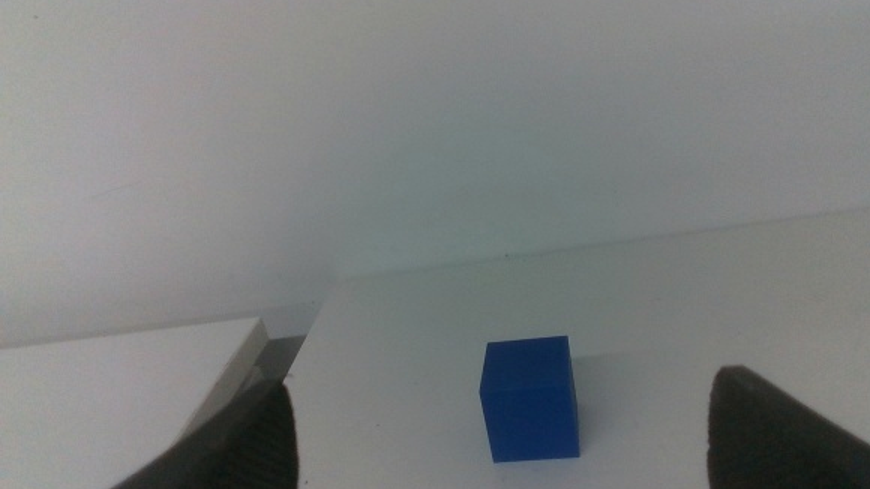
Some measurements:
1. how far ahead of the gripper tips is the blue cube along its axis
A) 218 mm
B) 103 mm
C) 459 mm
A
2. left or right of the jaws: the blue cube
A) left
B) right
B
